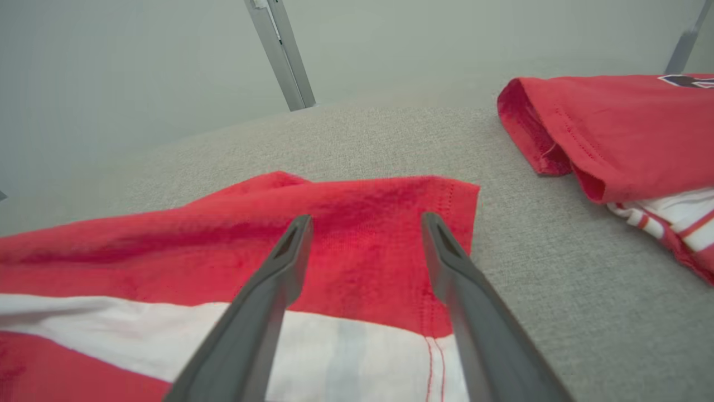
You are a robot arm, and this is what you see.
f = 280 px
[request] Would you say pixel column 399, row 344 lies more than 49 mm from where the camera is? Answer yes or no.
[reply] yes
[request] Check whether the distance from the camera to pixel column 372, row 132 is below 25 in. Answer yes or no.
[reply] yes
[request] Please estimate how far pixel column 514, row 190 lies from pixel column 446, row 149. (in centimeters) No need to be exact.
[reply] Around 7 cm.
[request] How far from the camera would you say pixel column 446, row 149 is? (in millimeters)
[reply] Maybe 234 mm.
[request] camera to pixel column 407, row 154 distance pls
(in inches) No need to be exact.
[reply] It's about 9 in away.
